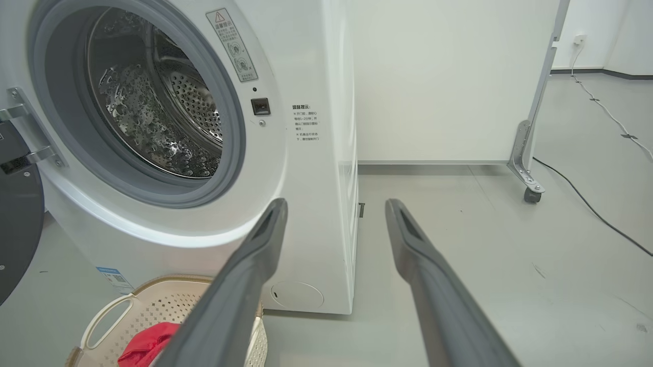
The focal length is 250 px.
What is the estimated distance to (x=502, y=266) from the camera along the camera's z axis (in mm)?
626

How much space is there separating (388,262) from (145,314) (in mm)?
574

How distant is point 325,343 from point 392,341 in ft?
0.45

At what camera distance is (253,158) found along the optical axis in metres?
0.36

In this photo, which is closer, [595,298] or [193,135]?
[595,298]

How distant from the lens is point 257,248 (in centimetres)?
8.2

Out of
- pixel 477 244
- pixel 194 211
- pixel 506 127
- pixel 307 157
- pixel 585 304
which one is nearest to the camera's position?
pixel 307 157

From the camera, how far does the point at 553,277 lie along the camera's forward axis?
584mm

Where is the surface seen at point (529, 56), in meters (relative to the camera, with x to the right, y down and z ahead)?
(0.602, -0.439, 0.713)

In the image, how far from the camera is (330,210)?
0.38m

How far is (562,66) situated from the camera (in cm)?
237.8

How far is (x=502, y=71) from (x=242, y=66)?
821 mm

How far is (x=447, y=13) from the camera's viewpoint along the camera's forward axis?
2.257 feet

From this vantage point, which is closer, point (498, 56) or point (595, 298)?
point (595, 298)

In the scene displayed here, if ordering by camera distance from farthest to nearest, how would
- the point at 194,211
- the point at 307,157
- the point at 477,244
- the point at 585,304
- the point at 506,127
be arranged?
the point at 506,127
the point at 477,244
the point at 585,304
the point at 194,211
the point at 307,157

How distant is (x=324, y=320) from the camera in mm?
556

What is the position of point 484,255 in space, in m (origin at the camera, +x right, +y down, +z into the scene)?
(0.423, 0.141, 0.661)

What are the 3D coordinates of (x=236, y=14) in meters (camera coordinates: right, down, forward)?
(-0.100, -0.208, 0.266)

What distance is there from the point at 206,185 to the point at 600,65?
374.3cm

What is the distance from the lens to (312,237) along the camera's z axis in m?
0.41

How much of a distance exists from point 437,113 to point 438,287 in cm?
92.0

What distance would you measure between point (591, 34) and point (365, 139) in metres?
3.01
